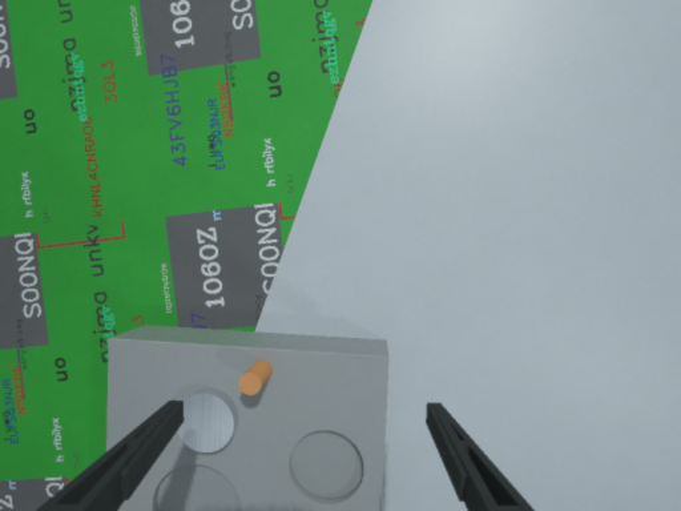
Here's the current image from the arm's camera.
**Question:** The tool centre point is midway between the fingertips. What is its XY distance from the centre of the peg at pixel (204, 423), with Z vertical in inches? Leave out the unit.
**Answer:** 2.5

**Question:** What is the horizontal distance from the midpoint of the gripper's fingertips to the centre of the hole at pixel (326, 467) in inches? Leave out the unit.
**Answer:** 1.9

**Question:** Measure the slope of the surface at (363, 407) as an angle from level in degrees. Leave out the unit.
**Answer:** 0

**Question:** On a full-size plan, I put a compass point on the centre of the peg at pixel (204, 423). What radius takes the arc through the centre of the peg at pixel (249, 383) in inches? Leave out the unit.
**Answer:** 1.5

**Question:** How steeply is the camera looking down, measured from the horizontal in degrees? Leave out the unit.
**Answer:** 85

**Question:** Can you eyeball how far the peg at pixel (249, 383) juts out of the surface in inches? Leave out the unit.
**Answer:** 0.8

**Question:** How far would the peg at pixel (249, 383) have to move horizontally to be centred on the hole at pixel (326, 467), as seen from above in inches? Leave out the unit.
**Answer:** 2.3

